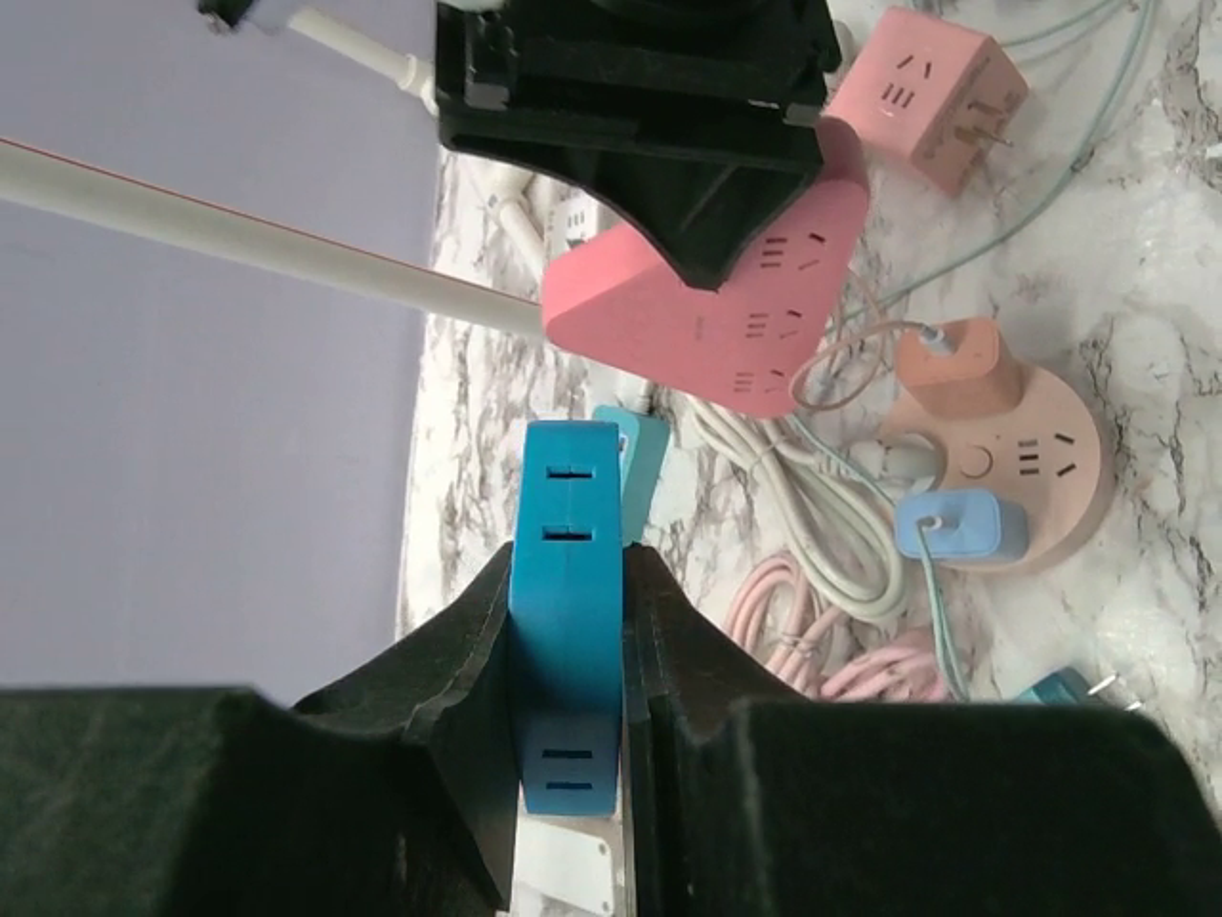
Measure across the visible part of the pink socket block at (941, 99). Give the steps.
True size ~ 8.2 cm
Opposite edges: (861, 50), (1001, 137)
Apparent size = sqrt((1001 - 861)**2 + (137 - 50)**2) = 165 px
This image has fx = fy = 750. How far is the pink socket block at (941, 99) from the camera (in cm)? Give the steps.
Distance = focal length * true size / apparent size = 750 * 8.2 / 165 = 37.3 cm
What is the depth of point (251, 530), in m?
0.66
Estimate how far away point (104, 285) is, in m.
0.57
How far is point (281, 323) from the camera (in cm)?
67.4
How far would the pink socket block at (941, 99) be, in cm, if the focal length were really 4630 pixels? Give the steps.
Distance = focal length * true size / apparent size = 4630 * 8.2 / 165 = 230.1 cm
